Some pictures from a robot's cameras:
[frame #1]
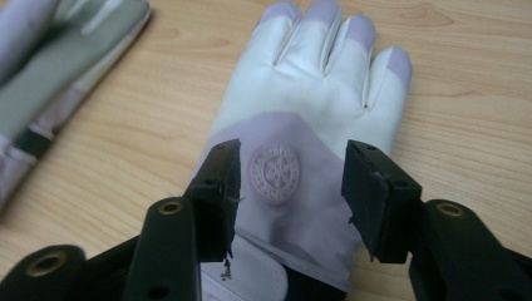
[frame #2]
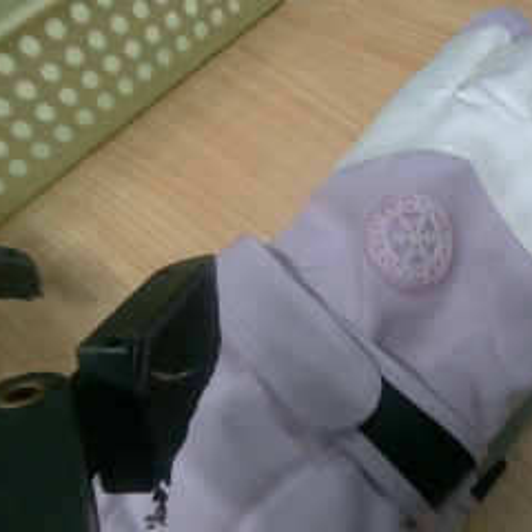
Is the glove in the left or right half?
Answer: right
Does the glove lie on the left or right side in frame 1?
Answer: left
